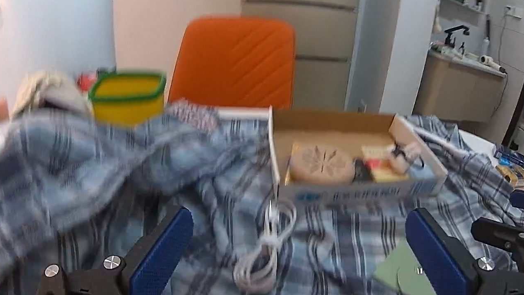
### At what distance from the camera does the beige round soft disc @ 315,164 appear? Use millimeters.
approximately 304 millimeters

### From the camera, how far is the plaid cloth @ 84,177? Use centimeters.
approximately 12.2 centimeters

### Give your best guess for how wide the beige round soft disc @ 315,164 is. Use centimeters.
approximately 8.1 centimeters

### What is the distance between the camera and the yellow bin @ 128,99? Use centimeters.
approximately 31.9 centimeters

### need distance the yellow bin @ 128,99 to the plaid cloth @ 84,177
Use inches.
approximately 9.5 inches

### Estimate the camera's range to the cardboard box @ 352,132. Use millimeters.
approximately 455 millimeters

